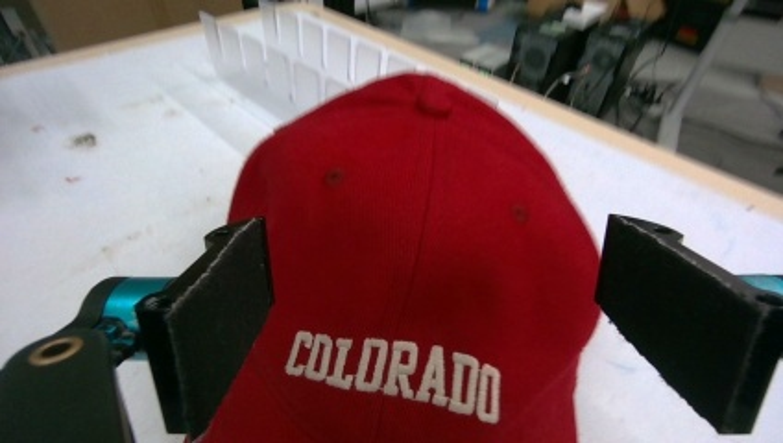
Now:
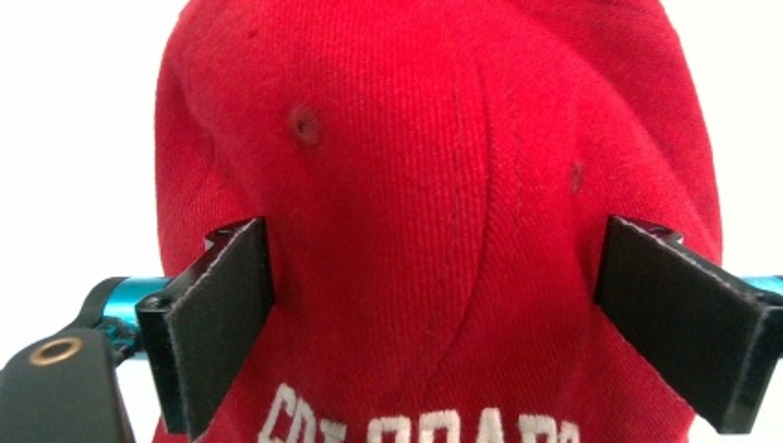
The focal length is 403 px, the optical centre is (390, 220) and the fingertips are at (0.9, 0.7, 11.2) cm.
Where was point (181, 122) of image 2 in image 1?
[254, 181]
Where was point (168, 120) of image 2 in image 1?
[246, 180]
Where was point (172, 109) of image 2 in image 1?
[250, 174]
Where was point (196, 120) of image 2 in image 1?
[263, 178]
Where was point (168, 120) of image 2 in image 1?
[246, 180]
